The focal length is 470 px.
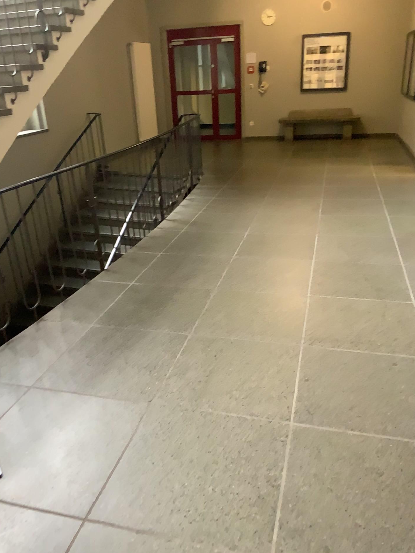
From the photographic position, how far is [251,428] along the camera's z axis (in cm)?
213

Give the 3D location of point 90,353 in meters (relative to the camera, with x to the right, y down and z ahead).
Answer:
(-0.69, 0.46, 2.77)

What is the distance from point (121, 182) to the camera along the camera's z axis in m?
4.17

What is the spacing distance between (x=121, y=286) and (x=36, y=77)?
81.0 inches

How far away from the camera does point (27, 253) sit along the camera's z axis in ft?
10.3

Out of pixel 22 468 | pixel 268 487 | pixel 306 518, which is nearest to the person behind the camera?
pixel 306 518

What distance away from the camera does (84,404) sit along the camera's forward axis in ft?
7.70

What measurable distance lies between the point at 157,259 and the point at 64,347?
1.47m

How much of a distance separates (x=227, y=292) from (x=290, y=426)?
1.45 meters

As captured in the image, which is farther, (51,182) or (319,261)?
(319,261)

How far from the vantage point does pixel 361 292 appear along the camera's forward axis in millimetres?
3362

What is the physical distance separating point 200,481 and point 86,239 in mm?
2393

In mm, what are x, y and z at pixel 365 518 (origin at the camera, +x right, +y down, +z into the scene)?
(569, 872, 1691)

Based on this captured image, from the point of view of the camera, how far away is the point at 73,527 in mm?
1708

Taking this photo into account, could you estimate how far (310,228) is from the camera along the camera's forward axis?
473cm

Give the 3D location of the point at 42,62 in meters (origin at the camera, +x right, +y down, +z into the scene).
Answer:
(-1.48, -1.92, 4.14)

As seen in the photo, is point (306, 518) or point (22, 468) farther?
point (22, 468)

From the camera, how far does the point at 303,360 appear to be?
2611mm

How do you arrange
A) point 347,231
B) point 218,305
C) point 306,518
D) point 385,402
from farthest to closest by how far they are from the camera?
1. point 347,231
2. point 218,305
3. point 385,402
4. point 306,518

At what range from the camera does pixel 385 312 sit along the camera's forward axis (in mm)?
3083

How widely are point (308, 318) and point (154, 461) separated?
4.81 ft

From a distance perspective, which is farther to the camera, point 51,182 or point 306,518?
point 51,182

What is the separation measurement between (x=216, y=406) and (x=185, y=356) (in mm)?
495
